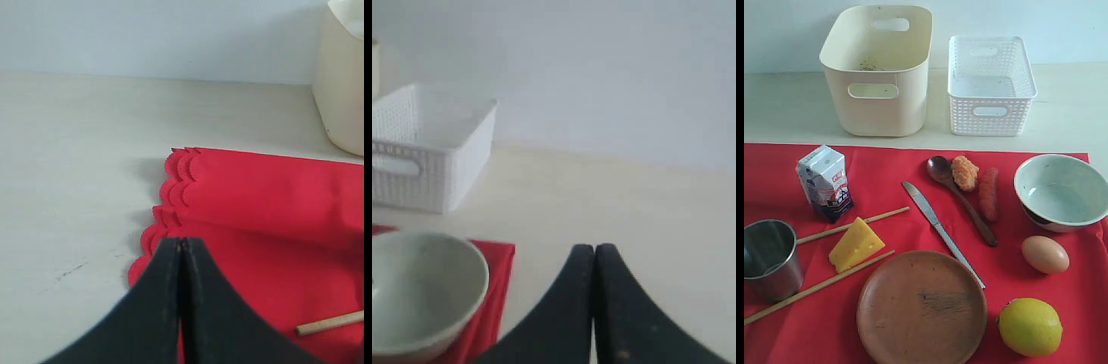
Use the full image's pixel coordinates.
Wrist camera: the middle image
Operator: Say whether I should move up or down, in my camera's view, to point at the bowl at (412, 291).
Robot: Down.
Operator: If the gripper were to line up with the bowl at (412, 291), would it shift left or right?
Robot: Left.
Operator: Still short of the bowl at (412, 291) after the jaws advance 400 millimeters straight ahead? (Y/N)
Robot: N.
